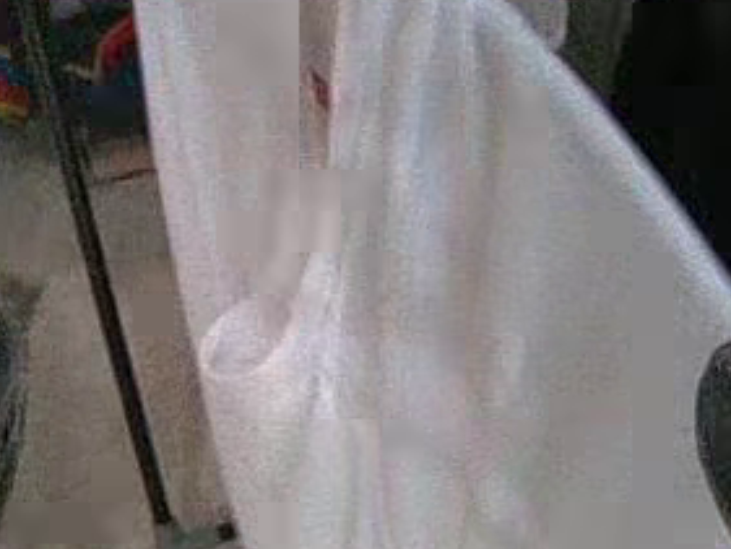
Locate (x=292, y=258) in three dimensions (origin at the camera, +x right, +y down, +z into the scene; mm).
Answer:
(-29, -6, 421)

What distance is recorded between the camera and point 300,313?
418 millimetres

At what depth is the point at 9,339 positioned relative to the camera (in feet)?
0.312

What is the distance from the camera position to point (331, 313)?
0.387m

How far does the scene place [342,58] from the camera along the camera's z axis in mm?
325

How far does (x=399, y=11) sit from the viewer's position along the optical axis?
0.300 metres

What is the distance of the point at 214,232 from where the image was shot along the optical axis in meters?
0.466

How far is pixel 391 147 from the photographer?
30.8 cm

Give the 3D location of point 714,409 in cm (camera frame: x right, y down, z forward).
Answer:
(3.3, 1.3, 10.1)

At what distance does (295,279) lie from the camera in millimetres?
422

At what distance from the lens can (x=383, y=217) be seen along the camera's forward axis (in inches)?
12.71

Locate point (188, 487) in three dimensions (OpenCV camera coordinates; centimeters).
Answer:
(-17.9, 21.5, 105.8)
